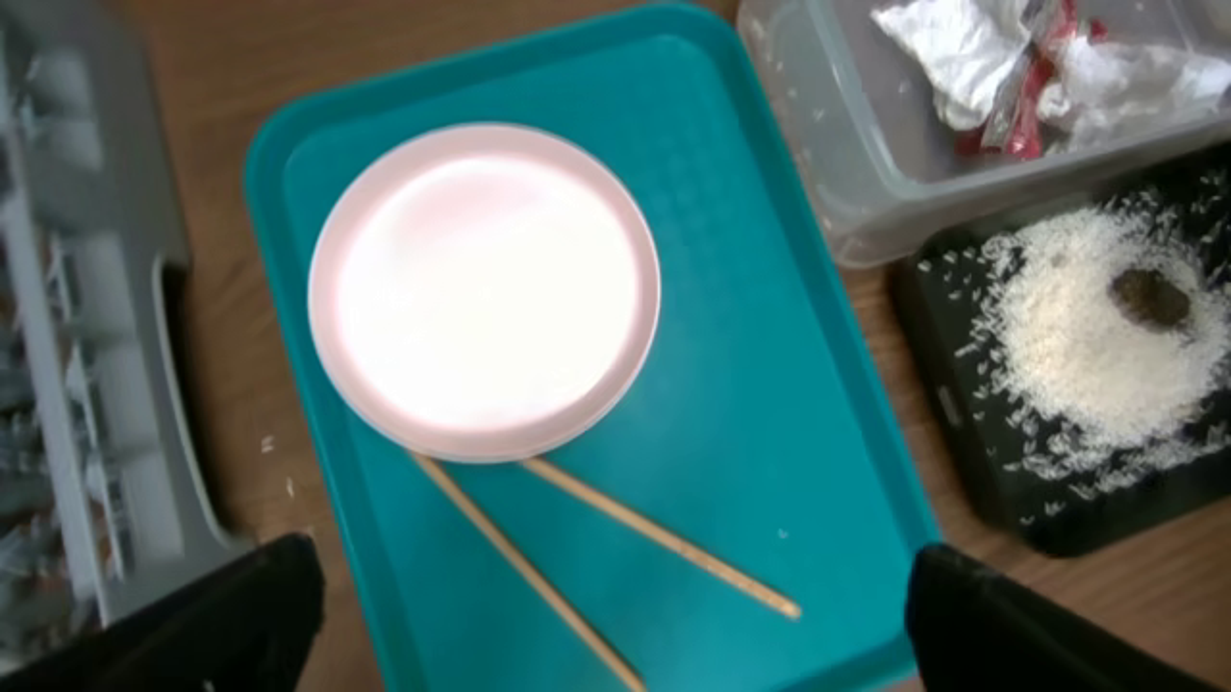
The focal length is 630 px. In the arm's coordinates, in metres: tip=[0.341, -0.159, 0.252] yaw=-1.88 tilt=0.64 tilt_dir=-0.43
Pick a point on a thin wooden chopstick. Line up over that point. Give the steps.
Thin wooden chopstick: at (541, 468)
Where the gripper would land: (575, 491)
Offset right in the image ≈ -0.019 m
Offset up in the image ≈ 0.013 m
Image right, in the arm's axes = (cos(yaw), sin(yaw)) = (cos(-1.88), sin(-1.88)) = (-0.304, -0.953)
Image up, in the arm's axes = (-sin(yaw), cos(yaw)) = (0.953, -0.304)
Move = offset right × image right + offset up × image up = -0.019 × (-0.304, -0.953) + 0.013 × (0.953, -0.304) = (0.018, 0.014) m
Goal = tip + move = (0.341, -0.159) + (0.018, 0.014) = (0.359, -0.145) m
Distance to move = √(0.018² + 0.014²) = 0.023 m
Lined up already (within 0.02 m)? 0.023 ≥ 0.02, so no
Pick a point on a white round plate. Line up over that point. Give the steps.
White round plate: at (485, 287)
Where the gripper would land: (575, 491)
Offset right in the image ≈ -0.052 m
Offset up in the image ≈ 0.113 m
Image right, in the arm's axes = (cos(yaw), sin(yaw)) = (cos(-1.88), sin(-1.88)) = (-0.304, -0.953)
Image up, in the arm's axes = (-sin(yaw), cos(yaw)) = (0.953, -0.304)
Move = offset right × image right + offset up × image up = -0.052 × (-0.304, -0.953) + 0.113 × (0.953, -0.304) = (0.123, 0.015) m
Goal = tip + move = (0.341, -0.159) + (0.123, 0.015) = (0.464, -0.144) m
Distance to move = √(0.123² + 0.015²) = 0.124 m
Lined up already (within 0.02 m)? 0.124 ≥ 0.02, so no
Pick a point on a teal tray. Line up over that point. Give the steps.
Teal tray: at (745, 444)
Where the gripper would land: (575, 491)
Offset right in the image ≈ 0.096 m
Offset up in the image ≈ 0.027 m
Image right, in the arm's axes = (cos(yaw), sin(yaw)) = (cos(-1.88), sin(-1.88)) = (-0.304, -0.953)
Image up, in the arm's axes = (-sin(yaw), cos(yaw)) = (0.953, -0.304)
Move = offset right × image right + offset up × image up = 0.096 × (-0.304, -0.953) + 0.027 × (0.953, -0.304) = (-0.003, -0.100) m
Goal = tip + move = (0.341, -0.159) + (-0.003, -0.100) = (0.338, -0.259) m
Distance to move = √((-0.003)² + (-0.100)²) = 0.100 m
Lined up already (within 0.02 m)? 0.100 ≥ 0.02, so no
